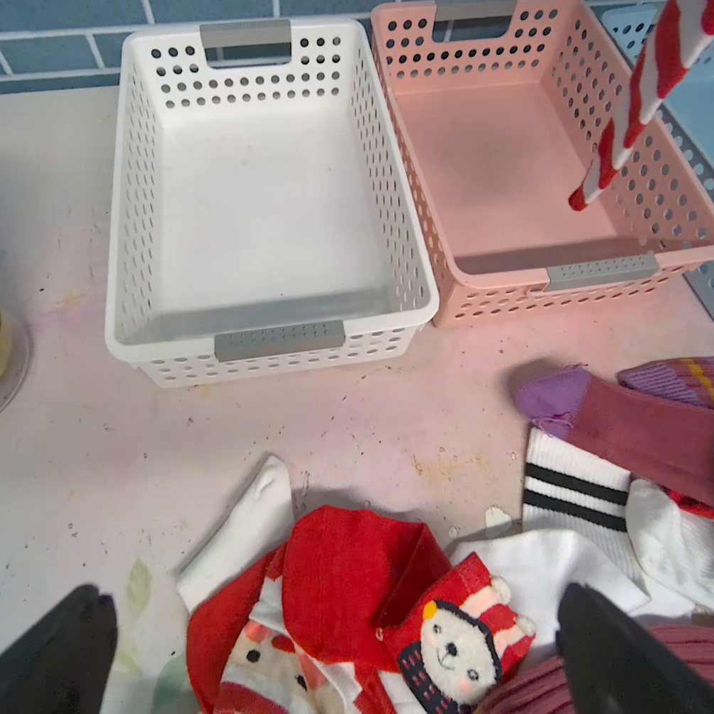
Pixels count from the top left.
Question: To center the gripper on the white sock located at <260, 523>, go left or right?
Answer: left

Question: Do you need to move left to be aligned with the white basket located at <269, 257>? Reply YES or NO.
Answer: YES.

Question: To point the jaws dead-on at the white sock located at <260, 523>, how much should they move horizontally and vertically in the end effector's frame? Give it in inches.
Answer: left: 1.9; down: 6.4

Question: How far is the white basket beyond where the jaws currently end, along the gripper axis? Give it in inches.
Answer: 12.8

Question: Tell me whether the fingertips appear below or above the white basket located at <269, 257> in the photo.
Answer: Below.

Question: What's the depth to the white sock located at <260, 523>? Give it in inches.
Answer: 12.2

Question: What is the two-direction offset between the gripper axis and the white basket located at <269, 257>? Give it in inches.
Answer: left: 2.3; down: 2.1

